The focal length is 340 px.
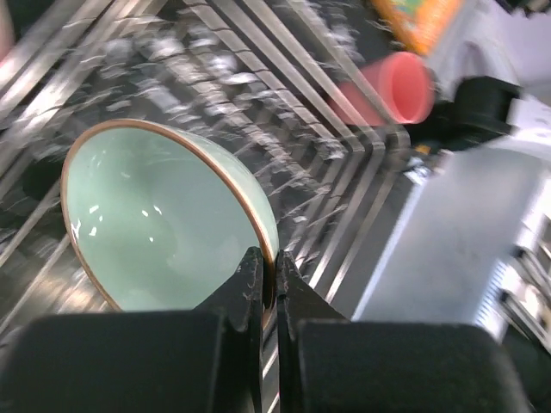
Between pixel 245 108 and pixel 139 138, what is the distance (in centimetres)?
24.9

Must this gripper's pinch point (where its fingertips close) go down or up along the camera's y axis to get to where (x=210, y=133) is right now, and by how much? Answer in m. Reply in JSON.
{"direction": "up", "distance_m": 0.104}

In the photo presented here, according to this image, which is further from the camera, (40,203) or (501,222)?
(501,222)

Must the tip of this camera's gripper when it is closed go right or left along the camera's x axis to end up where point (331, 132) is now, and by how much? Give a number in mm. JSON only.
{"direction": "right", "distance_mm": 77}

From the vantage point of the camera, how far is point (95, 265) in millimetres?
180

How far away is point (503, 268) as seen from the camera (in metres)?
0.746

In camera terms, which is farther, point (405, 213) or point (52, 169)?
point (405, 213)

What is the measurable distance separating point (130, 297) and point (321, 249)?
12.61 inches

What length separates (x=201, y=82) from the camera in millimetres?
363

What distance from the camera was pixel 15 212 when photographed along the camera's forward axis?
29.0cm

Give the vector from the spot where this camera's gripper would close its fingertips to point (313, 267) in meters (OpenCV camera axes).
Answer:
(0.053, 0.060, 0.316)

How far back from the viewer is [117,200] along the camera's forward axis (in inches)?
7.40

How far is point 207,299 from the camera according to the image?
0.090m

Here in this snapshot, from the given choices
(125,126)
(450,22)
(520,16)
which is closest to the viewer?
(125,126)

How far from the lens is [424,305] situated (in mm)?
605

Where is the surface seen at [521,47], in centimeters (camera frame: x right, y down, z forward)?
(48.1, -31.9, 65.3)

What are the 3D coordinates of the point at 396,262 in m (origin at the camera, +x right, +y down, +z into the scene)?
(0.198, 0.088, 0.555)

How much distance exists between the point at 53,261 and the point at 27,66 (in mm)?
172

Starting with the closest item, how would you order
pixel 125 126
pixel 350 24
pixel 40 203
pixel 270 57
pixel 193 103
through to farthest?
1. pixel 125 126
2. pixel 40 203
3. pixel 193 103
4. pixel 270 57
5. pixel 350 24

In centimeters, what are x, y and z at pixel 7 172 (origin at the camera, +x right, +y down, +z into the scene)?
(-23.1, -3.2, 28.4)

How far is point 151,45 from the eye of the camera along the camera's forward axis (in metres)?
0.334

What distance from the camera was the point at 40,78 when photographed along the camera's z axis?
11.43 inches

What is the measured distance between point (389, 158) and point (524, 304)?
23.77 inches

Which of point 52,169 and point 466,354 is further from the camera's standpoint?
point 52,169

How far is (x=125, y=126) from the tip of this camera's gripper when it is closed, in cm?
9.1

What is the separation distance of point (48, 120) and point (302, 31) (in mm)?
306
